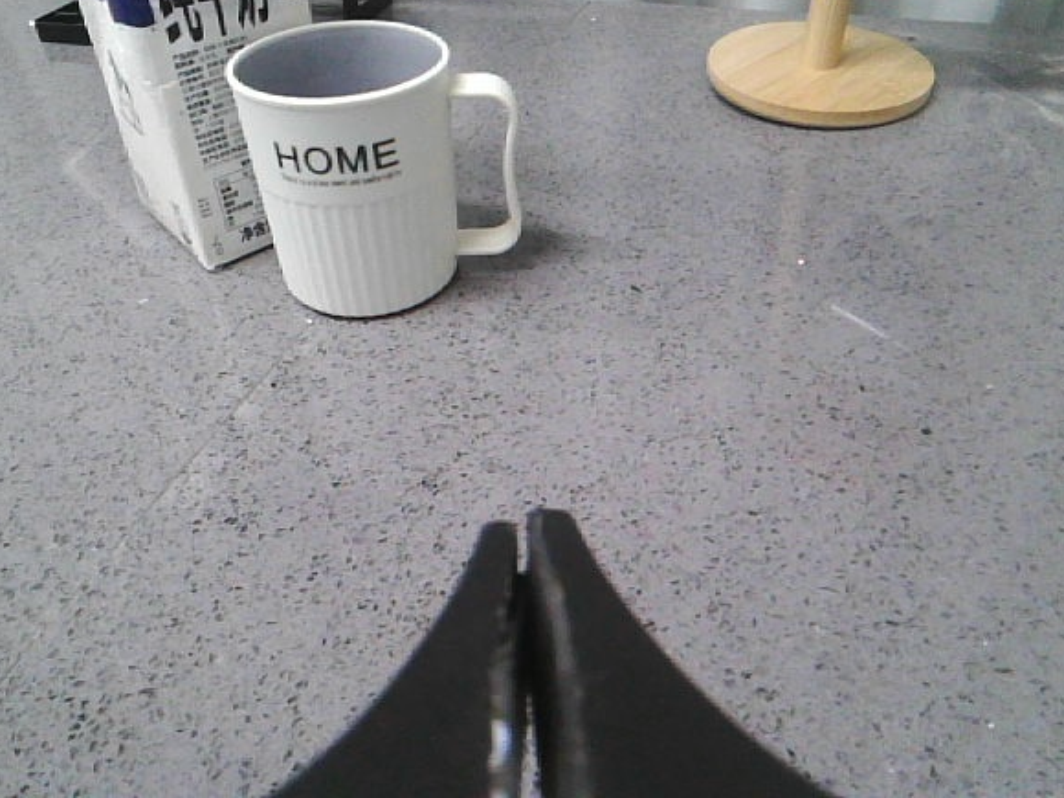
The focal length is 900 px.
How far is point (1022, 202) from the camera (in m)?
0.41
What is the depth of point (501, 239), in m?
0.37
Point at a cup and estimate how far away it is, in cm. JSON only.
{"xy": [365, 166], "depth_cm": 30.6}
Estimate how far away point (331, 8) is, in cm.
67.1
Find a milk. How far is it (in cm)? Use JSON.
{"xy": [189, 74], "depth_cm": 34.1}
